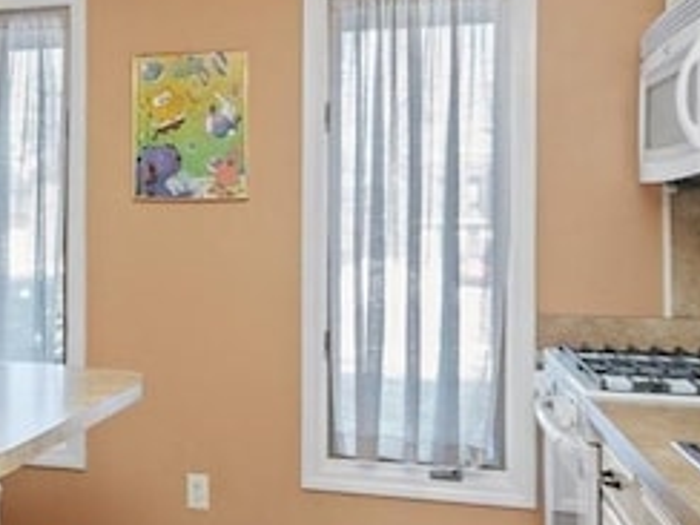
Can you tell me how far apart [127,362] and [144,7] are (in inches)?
52.2

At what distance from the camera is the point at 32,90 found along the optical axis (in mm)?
3115

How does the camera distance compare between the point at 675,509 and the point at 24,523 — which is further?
the point at 24,523

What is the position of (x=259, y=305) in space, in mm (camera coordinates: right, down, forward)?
(-342, 153, 3024)

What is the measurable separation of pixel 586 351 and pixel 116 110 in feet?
5.87

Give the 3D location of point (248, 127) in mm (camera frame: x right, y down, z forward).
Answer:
(-381, -484, 3003)

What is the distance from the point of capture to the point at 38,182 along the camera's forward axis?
10.2ft

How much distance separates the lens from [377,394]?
3.03 m

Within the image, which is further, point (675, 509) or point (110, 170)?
point (110, 170)

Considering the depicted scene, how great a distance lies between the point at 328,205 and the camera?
119 inches

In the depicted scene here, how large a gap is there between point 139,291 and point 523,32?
1590 millimetres

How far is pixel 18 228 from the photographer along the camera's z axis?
3131mm

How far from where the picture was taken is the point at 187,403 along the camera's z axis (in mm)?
3043

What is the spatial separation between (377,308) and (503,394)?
0.50 meters

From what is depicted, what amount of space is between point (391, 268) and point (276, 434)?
71 centimetres

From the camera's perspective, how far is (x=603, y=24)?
9.54ft

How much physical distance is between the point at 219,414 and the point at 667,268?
154 cm

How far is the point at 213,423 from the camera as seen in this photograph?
3.04 m

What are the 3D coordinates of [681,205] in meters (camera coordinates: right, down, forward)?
(0.98, -0.18, 2.87)

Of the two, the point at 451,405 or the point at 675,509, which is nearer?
the point at 675,509

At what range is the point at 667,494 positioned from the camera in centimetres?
139
